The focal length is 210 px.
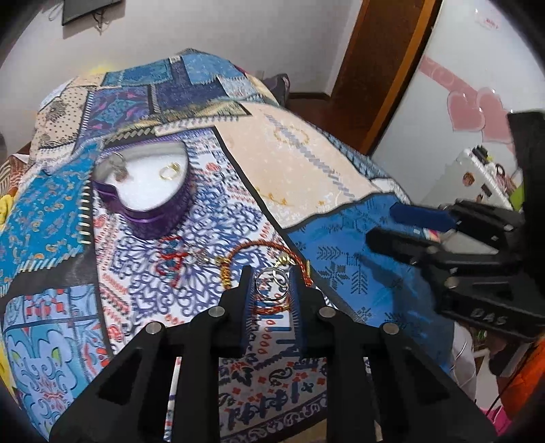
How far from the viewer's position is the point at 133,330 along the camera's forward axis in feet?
0.339

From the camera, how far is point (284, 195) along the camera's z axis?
21.1 centimetres

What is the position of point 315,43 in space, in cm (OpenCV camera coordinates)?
(37.9, -156.5, 133.6)

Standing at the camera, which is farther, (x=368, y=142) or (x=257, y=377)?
(x=368, y=142)

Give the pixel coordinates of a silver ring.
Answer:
(273, 288)

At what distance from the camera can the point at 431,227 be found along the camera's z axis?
0.128m

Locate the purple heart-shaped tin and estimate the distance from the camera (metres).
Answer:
[150,191], 0.152 metres

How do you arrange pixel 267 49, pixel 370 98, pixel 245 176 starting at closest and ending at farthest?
pixel 245 176 < pixel 267 49 < pixel 370 98

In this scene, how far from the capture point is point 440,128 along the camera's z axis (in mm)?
685

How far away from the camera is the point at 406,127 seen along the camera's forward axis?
0.867 metres

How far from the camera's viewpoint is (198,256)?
0.149 m

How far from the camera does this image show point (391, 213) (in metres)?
0.152

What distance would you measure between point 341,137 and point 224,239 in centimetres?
164.4

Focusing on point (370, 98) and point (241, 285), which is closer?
point (241, 285)

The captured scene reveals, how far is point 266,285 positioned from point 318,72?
85.83 inches

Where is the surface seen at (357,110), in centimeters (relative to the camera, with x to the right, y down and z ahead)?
(78.4, -101.8, 165.5)

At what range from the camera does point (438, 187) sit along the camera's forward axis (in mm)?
701

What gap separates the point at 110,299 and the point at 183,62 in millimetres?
748

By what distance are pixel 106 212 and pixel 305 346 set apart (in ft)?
0.675

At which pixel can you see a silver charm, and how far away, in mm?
(118, 167), 154 mm

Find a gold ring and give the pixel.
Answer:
(168, 169)
